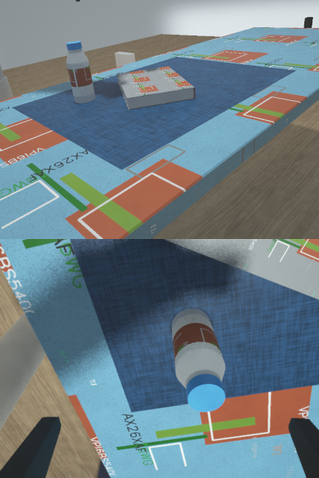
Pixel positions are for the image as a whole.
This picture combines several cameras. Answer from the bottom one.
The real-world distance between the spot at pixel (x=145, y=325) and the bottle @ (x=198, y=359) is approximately 0.109 m.
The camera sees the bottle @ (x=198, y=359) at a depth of 0.234 m.
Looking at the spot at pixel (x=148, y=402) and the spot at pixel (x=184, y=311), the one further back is the spot at pixel (x=148, y=402).
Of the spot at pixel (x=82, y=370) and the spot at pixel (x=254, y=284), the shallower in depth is the spot at pixel (x=254, y=284).
